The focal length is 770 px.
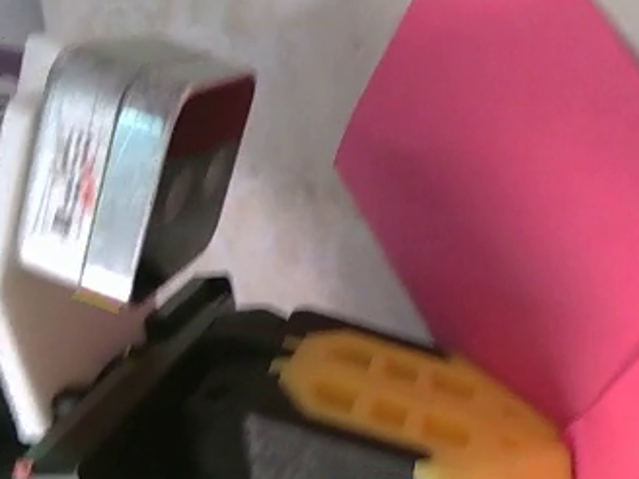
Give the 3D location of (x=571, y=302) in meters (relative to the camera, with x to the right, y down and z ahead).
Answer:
(0.051, 0.013, 0.150)

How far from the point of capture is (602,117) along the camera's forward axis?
0.441 ft

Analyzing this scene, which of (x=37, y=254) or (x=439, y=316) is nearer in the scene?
(x=37, y=254)

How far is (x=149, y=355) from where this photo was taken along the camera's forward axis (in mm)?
165

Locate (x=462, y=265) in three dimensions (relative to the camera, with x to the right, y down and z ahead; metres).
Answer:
(0.034, 0.006, 0.181)

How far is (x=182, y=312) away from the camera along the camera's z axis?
0.189 meters

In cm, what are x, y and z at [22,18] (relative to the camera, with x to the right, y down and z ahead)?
(-23.7, -17.8, 63.9)

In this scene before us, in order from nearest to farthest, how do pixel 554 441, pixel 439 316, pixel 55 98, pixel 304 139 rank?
pixel 55 98 → pixel 554 441 → pixel 439 316 → pixel 304 139

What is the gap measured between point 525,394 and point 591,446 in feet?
0.067

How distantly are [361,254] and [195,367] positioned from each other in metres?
0.078

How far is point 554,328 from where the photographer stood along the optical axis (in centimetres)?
15.6

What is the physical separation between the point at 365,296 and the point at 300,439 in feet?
0.306

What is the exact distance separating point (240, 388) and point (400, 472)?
36 millimetres

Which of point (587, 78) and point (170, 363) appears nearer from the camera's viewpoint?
point (587, 78)

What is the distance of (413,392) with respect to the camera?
0.161 m

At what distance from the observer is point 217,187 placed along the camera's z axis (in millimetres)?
143

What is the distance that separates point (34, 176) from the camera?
0.129 m

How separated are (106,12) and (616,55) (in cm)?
37.0

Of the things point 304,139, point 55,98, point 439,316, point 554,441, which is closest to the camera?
point 55,98

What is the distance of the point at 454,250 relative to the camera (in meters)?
0.183

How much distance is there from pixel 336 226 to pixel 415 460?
0.111 m

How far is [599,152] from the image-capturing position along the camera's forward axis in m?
0.137

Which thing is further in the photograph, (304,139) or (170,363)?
(304,139)
